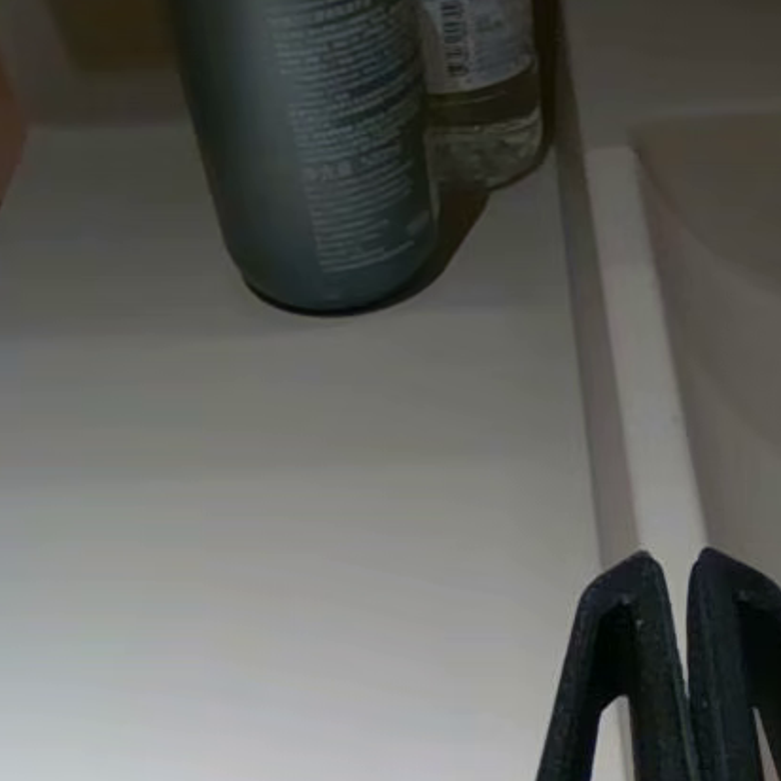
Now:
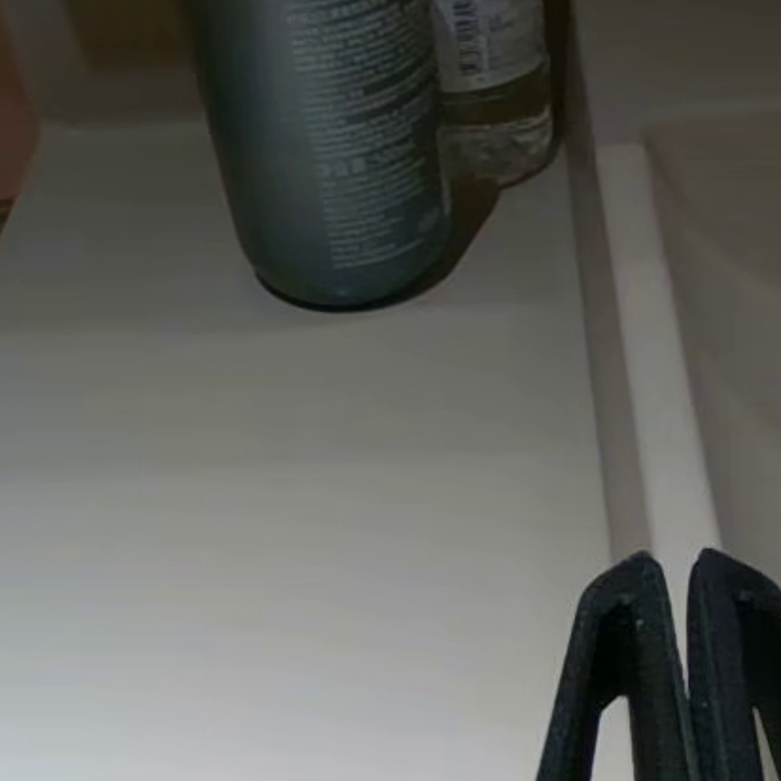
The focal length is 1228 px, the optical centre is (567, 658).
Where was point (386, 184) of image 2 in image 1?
[373, 187]
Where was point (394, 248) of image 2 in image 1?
[382, 252]
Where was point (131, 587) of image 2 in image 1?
[117, 595]
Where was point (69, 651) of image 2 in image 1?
[54, 661]
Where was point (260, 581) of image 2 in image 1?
[246, 589]
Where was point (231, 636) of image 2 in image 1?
[218, 645]
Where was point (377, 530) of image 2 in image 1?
[365, 537]
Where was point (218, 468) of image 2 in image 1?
[205, 474]
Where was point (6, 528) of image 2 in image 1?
out of view
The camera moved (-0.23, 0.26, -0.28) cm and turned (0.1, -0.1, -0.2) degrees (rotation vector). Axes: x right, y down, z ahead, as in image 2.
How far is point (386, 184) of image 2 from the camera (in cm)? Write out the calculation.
In image 1: (373, 187)
Lens distortion: small
Without the rotation = (373, 187) rotated by (-0.1, 0.1, 0.2) degrees = (377, 189)
Parallax in x = 377 − 386 = -9 px, too small to triangulate
Estimated depth ≈ 40.0 cm
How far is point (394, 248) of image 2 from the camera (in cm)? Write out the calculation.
In image 1: (382, 252)
Lens distortion: small
Without the rotation = (382, 252) rotated by (-0.1, 0.1, 0.2) degrees = (386, 254)
Parallax in x = 386 − 394 = -8 px, too small to triangulate
Estimated depth ≈ 42.0 cm
